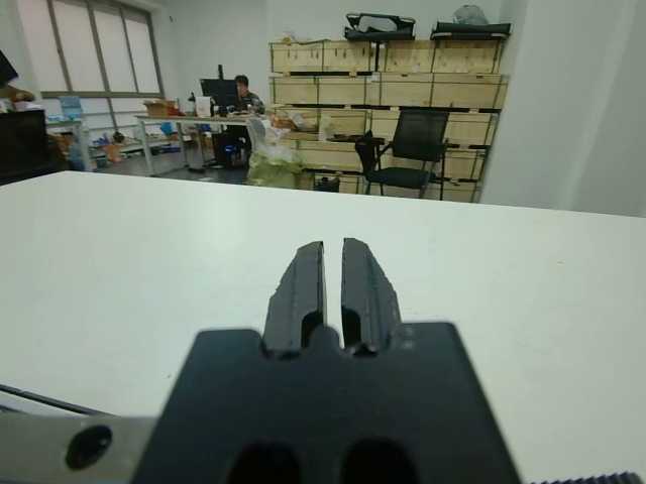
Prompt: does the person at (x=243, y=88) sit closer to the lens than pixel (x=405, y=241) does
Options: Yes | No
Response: No

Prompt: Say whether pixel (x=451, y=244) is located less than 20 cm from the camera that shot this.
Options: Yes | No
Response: No

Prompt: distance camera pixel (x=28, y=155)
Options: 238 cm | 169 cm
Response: 169 cm

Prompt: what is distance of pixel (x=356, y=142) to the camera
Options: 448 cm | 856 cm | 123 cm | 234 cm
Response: 234 cm

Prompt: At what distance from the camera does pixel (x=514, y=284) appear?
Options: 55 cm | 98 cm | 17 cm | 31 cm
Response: 31 cm

